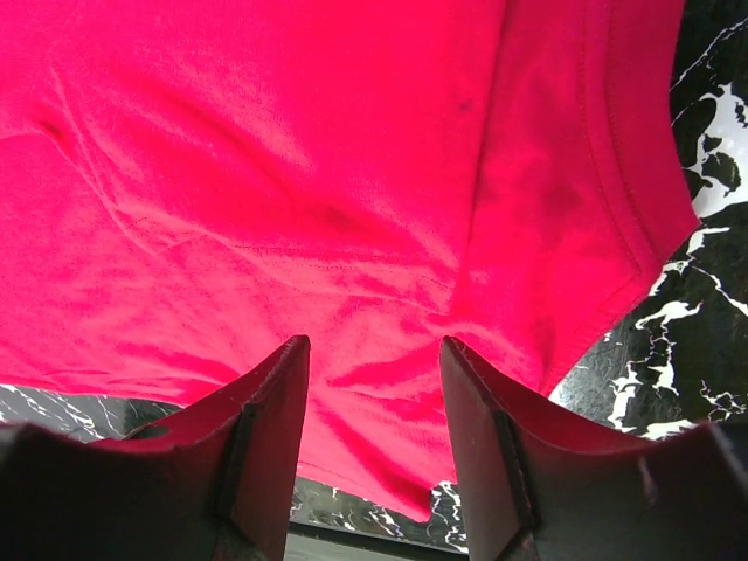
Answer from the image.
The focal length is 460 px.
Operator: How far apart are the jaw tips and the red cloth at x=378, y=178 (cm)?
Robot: 6.0
